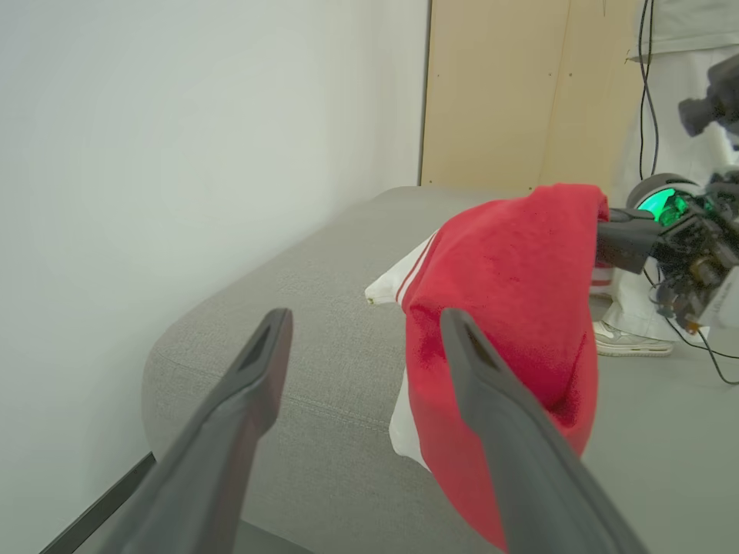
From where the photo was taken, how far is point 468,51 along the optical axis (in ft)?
5.221

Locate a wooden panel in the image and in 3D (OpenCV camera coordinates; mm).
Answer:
(499, 93), at (569, -807, 1610)

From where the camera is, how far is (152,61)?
52.2 cm

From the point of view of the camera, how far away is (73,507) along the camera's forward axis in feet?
1.791

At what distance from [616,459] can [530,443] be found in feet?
2.749

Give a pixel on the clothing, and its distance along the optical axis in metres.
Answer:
[506, 292], 0.176 metres

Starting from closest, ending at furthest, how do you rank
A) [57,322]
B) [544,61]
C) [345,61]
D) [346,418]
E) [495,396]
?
[495,396]
[346,418]
[57,322]
[345,61]
[544,61]

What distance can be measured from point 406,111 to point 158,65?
3.850 feet

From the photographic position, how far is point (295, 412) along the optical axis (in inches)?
15.60

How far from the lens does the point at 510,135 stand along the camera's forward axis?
165.6cm

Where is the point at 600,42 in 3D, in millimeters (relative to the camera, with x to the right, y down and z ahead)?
(926, -942, 1435)

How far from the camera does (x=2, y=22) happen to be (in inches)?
14.22

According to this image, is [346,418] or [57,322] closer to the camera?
[346,418]

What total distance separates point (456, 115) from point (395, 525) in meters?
1.692

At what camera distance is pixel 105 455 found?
0.584m

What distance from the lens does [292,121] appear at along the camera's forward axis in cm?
85.5

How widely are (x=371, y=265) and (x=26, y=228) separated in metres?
0.448

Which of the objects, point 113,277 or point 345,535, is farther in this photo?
point 113,277

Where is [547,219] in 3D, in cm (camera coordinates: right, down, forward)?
(8.4, -2.7, 17.6)
